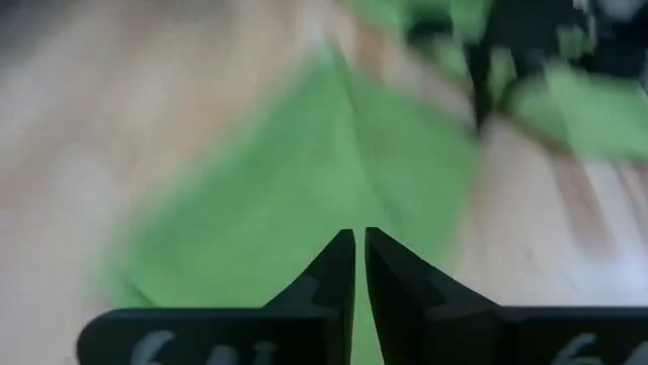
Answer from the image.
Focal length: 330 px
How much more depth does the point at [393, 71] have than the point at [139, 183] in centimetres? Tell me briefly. 12.1 centimeters behind.
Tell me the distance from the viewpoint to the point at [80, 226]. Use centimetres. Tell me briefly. Around 21.2 centimeters.
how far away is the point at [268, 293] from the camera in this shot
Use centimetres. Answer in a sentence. It's 21.2 centimeters away.
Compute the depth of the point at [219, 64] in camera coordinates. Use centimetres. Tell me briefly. Maybe 31.4 centimeters.
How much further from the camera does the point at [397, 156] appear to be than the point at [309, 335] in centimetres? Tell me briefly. Estimated 25.8 centimeters.
